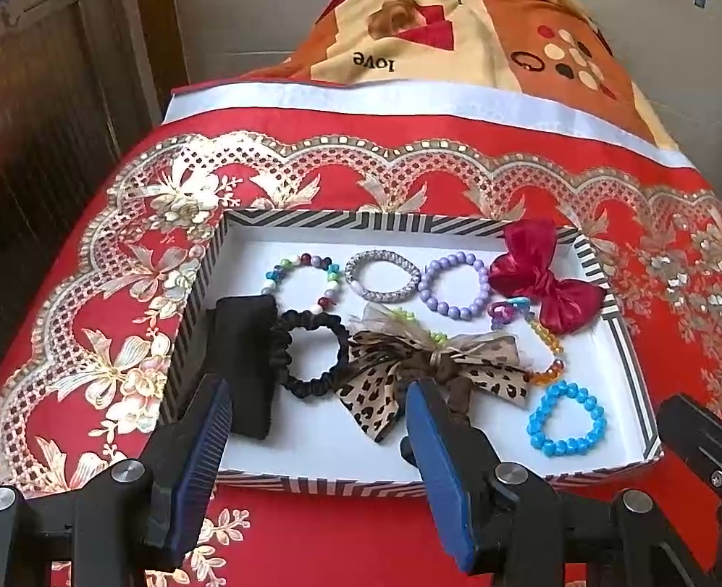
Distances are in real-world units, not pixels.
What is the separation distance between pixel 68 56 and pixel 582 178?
68.9 cm

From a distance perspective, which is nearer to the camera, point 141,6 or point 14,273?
point 14,273

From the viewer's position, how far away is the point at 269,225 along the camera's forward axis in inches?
14.96

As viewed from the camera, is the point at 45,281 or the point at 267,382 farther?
the point at 45,281

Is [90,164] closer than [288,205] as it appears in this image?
No

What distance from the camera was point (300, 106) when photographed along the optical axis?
18.51 inches

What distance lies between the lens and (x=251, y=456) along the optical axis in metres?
0.266

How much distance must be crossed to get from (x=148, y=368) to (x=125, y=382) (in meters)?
0.021

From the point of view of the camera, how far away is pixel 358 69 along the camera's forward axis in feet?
1.622

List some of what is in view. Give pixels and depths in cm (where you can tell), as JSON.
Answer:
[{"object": "red satin bow", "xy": [539, 273], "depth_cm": 35.9}, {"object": "lilac bead bracelet", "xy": [454, 285]}, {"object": "multicoloured bead bracelet", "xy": [300, 284]}, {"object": "silver band", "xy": [382, 278]}, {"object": "leopard-print bow", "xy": [431, 371]}, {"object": "black scrunchie", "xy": [315, 356], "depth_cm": 31.9}]

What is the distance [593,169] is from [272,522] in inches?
18.98

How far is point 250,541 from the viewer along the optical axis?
0.231m

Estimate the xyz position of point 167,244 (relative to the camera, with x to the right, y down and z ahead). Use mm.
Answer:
(-181, -46, 390)

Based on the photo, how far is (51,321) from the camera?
32.2cm

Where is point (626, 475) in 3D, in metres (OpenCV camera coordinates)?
(0.184, 0.123, 0.248)

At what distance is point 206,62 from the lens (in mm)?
755

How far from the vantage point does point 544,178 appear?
453 millimetres

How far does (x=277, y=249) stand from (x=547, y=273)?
23.2cm
